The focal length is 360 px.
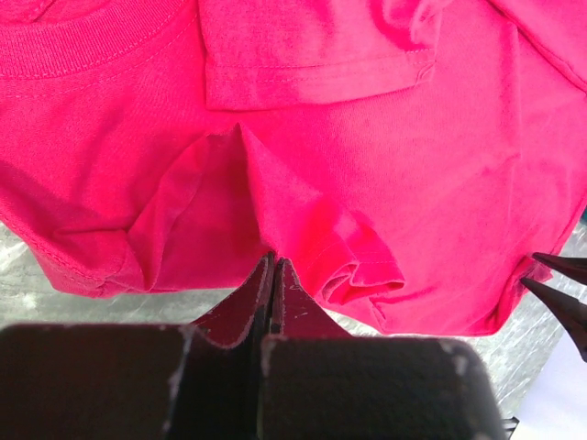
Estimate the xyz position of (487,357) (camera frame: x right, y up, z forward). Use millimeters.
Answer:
(267, -186, 486)

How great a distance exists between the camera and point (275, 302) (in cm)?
9.9

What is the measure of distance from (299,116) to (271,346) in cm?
18.2

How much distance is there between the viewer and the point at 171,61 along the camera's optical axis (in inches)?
6.20

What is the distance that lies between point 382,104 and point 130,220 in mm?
167

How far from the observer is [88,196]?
163 millimetres

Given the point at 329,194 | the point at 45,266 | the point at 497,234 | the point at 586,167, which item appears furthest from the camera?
the point at 586,167

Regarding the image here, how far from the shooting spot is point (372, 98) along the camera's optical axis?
226mm

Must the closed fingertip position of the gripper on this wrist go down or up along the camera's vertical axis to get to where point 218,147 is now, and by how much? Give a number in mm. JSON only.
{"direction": "up", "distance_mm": 56}

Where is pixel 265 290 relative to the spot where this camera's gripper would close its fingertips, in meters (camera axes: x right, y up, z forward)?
(-0.002, -0.002, -0.044)

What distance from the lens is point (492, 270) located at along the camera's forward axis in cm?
38.7

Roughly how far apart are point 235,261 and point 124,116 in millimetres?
94

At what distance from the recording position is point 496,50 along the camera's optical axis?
0.268 metres

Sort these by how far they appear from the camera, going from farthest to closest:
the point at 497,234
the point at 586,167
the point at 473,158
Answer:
the point at 586,167 > the point at 497,234 > the point at 473,158

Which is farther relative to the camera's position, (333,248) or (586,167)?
(586,167)

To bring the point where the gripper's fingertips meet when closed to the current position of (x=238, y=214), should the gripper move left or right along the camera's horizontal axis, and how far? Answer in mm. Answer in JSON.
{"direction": "left", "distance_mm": 24}

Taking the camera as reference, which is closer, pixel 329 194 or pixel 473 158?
pixel 329 194

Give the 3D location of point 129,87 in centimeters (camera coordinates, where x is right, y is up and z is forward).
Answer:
(-7.0, 5.8, 15.3)

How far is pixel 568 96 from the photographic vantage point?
0.344m

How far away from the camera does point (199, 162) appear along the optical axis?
0.179m

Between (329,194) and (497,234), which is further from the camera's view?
(497,234)

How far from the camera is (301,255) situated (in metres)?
0.181

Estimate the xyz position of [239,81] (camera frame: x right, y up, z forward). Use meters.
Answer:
(-0.025, 0.068, 0.172)

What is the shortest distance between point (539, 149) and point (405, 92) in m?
0.205

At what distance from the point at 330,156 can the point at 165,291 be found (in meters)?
0.125

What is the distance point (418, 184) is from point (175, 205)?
185 millimetres

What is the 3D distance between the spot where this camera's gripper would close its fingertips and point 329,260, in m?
0.036
